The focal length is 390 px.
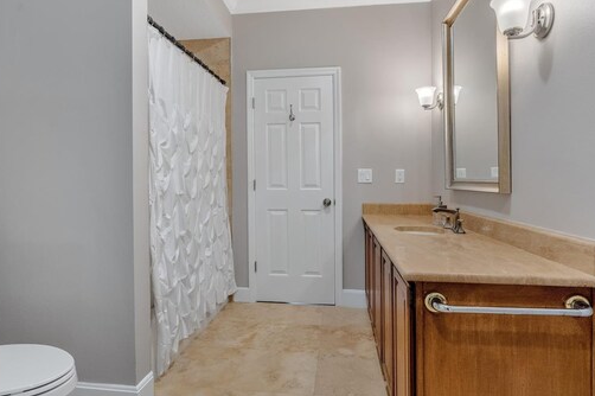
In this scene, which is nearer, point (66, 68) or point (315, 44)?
point (66, 68)

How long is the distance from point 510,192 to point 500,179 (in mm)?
78

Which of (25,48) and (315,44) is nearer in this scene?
(25,48)

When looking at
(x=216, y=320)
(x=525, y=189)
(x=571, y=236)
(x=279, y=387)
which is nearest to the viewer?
(x=571, y=236)

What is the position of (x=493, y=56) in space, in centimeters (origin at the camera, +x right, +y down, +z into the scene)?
(95, -69, 197)

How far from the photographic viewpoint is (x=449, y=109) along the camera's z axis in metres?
2.64

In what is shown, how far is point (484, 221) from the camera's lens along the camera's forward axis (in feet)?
6.88

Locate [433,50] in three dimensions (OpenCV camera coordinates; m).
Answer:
(1.09, -1.20, 3.24)

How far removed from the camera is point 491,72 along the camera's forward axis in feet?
6.58

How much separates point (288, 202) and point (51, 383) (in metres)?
2.41

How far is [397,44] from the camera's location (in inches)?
130

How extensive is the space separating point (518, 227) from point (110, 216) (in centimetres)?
179

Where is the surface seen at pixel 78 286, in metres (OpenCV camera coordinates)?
(-1.04, 0.42, 1.76)

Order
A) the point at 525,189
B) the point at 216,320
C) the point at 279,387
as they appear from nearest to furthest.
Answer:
the point at 525,189 < the point at 279,387 < the point at 216,320

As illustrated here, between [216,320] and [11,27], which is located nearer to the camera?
[11,27]

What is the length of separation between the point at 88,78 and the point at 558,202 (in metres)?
2.00

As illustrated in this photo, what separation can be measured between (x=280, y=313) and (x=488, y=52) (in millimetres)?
2320

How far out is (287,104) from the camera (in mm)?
3377

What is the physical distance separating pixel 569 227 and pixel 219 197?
231cm

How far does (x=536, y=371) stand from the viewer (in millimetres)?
1220

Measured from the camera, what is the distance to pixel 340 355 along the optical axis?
2441 mm

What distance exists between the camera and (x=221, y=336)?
2.70m

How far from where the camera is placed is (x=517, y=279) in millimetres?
1204
